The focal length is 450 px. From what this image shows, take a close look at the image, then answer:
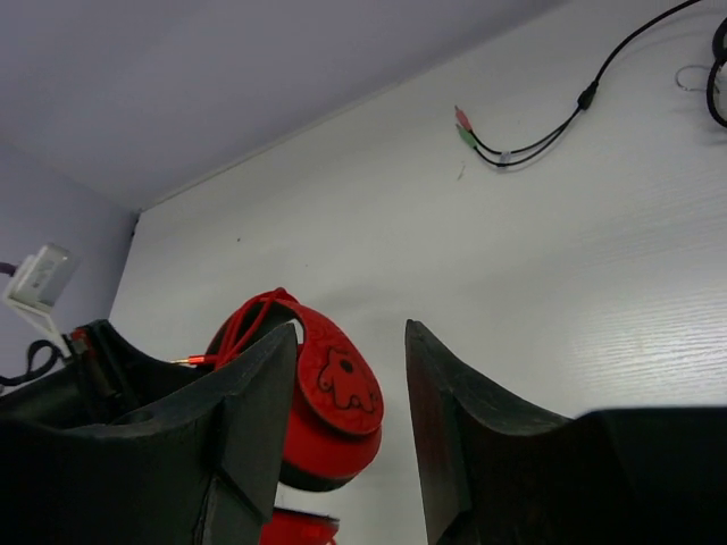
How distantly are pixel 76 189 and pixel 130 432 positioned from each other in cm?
95.4

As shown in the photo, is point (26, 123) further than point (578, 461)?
Yes

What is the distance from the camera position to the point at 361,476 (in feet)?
1.321

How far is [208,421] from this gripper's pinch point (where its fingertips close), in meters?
0.082

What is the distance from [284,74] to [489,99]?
0.289 metres

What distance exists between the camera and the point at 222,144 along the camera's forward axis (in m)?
0.742

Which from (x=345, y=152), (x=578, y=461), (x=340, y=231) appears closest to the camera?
(x=578, y=461)

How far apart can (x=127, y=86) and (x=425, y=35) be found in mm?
429

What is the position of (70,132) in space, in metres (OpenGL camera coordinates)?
(-0.480, 0.234, -0.723)

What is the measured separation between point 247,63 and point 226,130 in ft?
0.438

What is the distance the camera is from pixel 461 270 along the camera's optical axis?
437 mm

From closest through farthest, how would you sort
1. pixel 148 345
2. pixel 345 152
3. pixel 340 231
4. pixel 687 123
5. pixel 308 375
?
pixel 308 375, pixel 687 123, pixel 340 231, pixel 345 152, pixel 148 345

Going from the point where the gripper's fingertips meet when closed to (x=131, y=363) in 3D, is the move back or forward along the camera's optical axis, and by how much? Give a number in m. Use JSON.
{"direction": "forward", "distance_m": 0.163}

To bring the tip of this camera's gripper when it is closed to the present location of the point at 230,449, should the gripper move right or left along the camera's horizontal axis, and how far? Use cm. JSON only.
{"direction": "left", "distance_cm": 1.7}

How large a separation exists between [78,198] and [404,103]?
647 millimetres

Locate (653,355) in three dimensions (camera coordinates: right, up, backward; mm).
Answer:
(208, -58, -322)

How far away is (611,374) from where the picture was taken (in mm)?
331

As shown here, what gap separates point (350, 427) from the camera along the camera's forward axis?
22.8 centimetres

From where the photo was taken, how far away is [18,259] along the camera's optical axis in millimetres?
728

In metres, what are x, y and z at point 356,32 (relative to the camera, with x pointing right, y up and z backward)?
(-0.012, 0.310, -0.568)

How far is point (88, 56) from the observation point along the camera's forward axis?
1.973ft

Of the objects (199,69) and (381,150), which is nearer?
(381,150)

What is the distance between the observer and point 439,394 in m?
0.086

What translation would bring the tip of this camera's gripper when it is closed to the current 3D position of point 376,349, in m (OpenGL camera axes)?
(0.016, -0.054, -0.302)

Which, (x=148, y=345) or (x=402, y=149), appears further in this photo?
(x=148, y=345)

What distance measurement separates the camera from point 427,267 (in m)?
0.460

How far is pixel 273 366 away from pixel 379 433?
0.535ft
